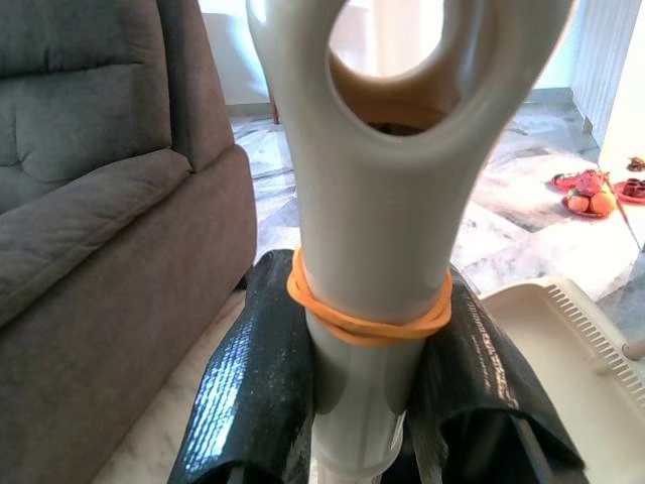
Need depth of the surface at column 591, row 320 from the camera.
491 mm

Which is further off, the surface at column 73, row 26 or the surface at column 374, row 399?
The surface at column 73, row 26

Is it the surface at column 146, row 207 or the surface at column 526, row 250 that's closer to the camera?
The surface at column 146, row 207

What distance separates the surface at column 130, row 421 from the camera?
886 mm

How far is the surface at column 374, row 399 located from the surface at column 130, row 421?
990 mm

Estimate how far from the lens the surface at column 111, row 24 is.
824 mm

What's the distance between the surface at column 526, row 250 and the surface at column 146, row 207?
1141 mm

